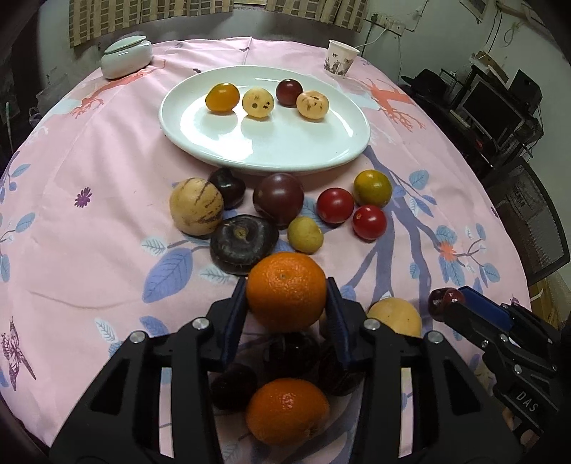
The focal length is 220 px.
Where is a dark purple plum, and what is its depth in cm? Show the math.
Location: (278, 195)
Edges: (265, 217), (294, 176)
Size in pixels = √((294 - 265)² + (217 - 176)²) = 50 px
True size ≈ 3.8 cm
Distance = focal length · true size / size in pixels = 220 · 3.8 / 50 = 16.7 cm
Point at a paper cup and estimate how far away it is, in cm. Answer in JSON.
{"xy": [341, 58], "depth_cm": 36.3}
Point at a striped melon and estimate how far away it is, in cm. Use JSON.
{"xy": [196, 206], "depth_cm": 13.6}
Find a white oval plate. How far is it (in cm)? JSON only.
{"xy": [286, 150], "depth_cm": 22.3}
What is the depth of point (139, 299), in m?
0.123
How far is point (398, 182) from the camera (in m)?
0.240
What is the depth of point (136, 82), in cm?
28.1
